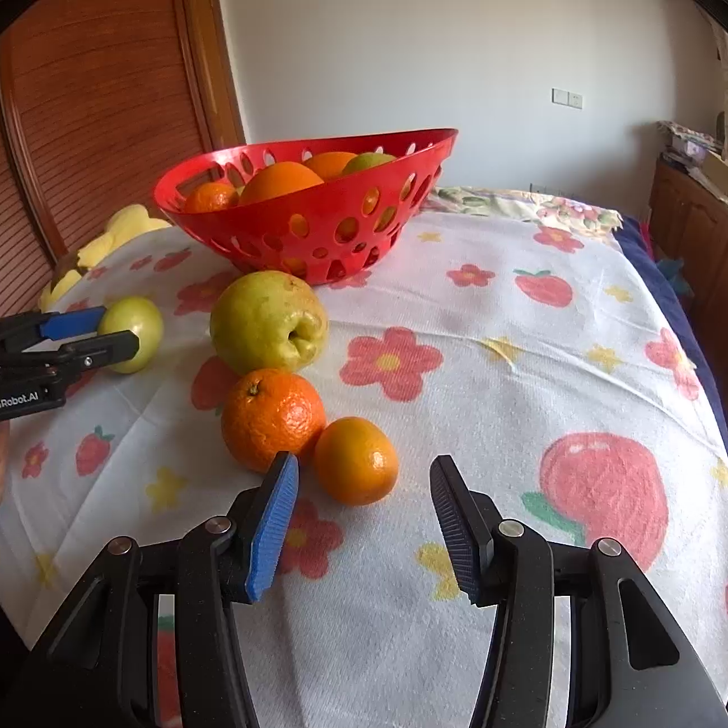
Can you estimate how far the small orange at (356, 461) is from the yellow-green pear at (267, 322)? approx 7.2 centimetres
Quick check: width of the small orange? About 3.5 centimetres, judging by the image.
How far is it from the red basket at (373, 168) over to the small green apple at (140, 322)? They're about 17.4 centimetres apart.
depth of the yellow-green pear Around 14.8 centimetres.
